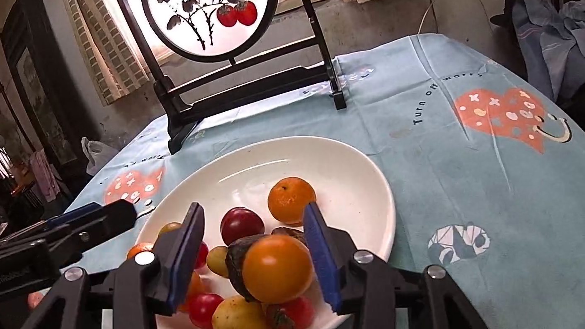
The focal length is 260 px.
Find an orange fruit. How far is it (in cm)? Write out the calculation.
Pixel: (290, 196)
Edges: (278, 220), (302, 179)
Span in pixels = sqrt((302 - 278)^2 + (220 - 179)^2) = 48 px
Real span: about 4.3 cm
Depth = focal length * real span / span in pixels = 260 * 4.3 / 48 = 23.3 cm
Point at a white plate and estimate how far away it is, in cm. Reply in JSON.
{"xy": [354, 198], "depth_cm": 21.8}
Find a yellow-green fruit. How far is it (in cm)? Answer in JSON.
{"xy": [238, 322], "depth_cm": 13.0}
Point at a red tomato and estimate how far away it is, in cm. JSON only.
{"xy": [204, 305], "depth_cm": 15.7}
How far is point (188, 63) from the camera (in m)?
1.17
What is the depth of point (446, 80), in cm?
29.8
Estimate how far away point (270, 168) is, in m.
0.31
